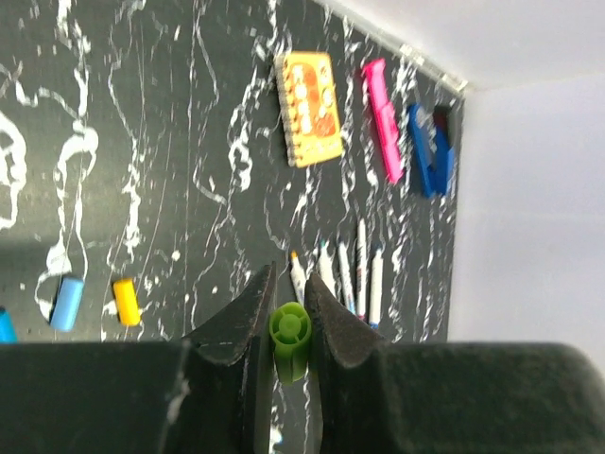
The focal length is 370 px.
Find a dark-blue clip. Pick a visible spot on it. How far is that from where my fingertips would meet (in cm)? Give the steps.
Where the fingertips would meet: at (291, 276), depth ≈ 14.9 cm
Dark-blue clip: at (433, 153), depth ≈ 58.1 cm
Forward = object depth − fingertip depth = 58.1 − 14.9 = 43.2 cm
Right of the fingertips ≈ 21.8 cm
Down from the fingertips ≈ -13.8 cm
Total distance = √(forward² + right² + down²) = √(43.2² + 21.8² + (-13.8)²) = 50.3 cm
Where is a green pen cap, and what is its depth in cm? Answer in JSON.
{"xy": [288, 322], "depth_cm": 10.7}
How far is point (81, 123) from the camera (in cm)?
22.9
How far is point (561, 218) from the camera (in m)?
0.65
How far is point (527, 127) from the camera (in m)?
0.68
